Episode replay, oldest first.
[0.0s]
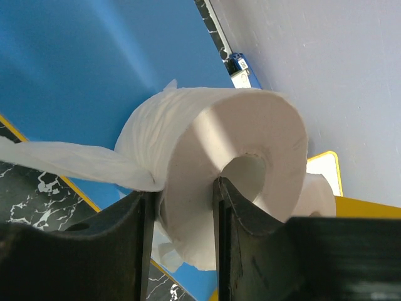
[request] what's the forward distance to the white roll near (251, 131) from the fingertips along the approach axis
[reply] approx. 0.012 metres
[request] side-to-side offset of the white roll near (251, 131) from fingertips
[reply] 0.036 metres to the right
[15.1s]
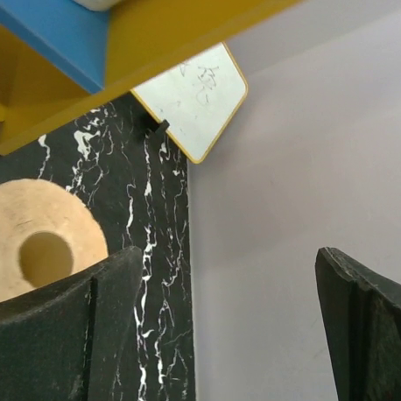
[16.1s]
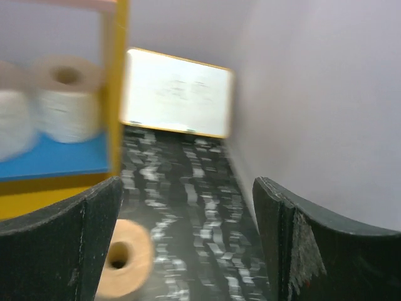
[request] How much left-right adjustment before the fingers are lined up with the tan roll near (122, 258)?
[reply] 0.115 metres to the left
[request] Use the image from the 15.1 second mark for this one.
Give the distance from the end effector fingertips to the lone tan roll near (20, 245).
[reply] approx. 0.148 metres
